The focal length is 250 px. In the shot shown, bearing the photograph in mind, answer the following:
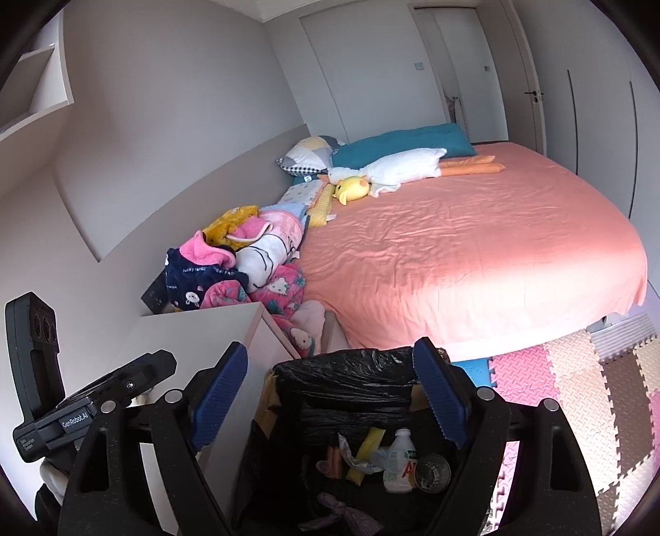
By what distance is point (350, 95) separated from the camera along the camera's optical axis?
2191 mm

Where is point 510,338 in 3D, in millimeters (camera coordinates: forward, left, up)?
(763, -677, -228)

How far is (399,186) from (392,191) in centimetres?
8.1

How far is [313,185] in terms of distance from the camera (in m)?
1.57

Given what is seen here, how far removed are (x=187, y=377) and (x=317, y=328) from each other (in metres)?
0.45

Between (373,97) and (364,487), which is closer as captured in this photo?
(364,487)

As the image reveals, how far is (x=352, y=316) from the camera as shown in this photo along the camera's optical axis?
844 mm

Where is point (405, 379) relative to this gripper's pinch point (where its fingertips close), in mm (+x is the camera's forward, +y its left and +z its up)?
(278, -130, -143)

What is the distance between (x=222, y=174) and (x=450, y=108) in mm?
3560

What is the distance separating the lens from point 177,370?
1.269 ft

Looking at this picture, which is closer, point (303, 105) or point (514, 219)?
point (514, 219)

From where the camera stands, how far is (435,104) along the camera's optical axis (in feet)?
6.95

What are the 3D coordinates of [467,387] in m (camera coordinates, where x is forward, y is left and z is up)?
(0.077, -0.051, -0.041)

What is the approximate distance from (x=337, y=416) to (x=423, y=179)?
1.35 metres

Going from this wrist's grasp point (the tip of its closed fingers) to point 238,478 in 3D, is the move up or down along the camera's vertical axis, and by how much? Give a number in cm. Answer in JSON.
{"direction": "down", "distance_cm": 28.3}

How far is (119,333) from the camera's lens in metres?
0.54

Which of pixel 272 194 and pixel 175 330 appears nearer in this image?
pixel 175 330

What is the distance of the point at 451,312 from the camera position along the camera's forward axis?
0.76 m

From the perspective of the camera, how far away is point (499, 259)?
702 mm

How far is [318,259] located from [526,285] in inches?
31.38

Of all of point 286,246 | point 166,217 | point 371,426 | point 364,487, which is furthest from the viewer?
point 286,246

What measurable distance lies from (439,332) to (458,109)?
3.76m

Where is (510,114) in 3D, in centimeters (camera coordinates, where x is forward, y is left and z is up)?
(184.9, -202.5, 183.8)

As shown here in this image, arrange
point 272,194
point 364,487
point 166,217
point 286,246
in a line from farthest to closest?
point 272,194, point 286,246, point 166,217, point 364,487

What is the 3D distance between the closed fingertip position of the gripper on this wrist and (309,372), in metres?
0.34

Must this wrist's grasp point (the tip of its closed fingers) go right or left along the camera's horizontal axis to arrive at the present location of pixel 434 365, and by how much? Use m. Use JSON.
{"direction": "right", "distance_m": 0.040}

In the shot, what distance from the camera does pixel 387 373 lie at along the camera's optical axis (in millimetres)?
404
